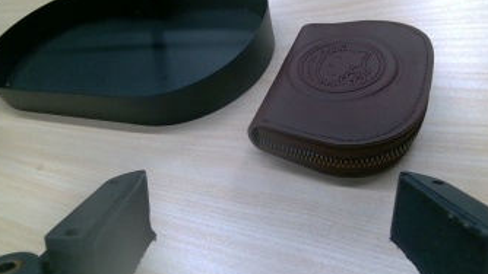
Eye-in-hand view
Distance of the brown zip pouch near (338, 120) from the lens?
16.1 centimetres

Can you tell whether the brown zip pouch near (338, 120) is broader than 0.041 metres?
yes

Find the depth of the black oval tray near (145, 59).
28.7 centimetres

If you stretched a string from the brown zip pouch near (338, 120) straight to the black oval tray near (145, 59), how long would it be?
20.0 centimetres

